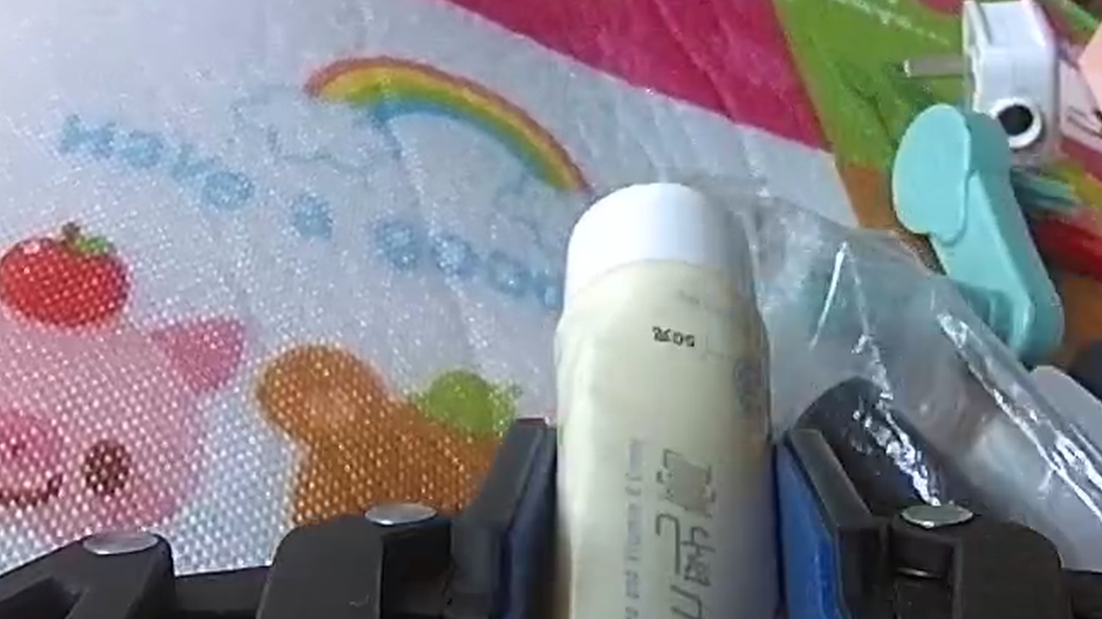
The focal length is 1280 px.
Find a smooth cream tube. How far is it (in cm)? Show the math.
Pixel: (655, 391)
Edge pixels: (559, 494), (770, 494)
Apparent span = 770 − 559 = 211 px
Physical span ≈ 2.2 cm
Depth = focal length × physical span / apparent span = 1280 × 2.2 / 211 = 13.3 cm
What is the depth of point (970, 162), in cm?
26.3
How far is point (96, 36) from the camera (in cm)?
20.5
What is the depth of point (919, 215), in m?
0.27
